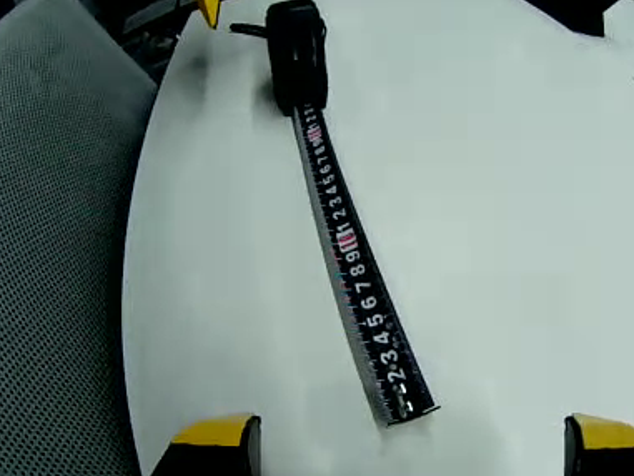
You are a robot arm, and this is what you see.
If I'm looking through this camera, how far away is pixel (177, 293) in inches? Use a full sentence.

The distance between the lens and pixel (177, 293) is 8.4 inches.

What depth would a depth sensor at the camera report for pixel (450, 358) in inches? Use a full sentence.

Relative to the camera, pixel (450, 358) sits at a depth of 6.5 inches.

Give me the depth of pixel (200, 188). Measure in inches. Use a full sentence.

The estimated depth of pixel (200, 188) from the camera is 10.2 inches.

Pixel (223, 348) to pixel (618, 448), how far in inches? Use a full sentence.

In the real scene, pixel (223, 348) and pixel (618, 448) are separated by 7.4 inches, point to point.

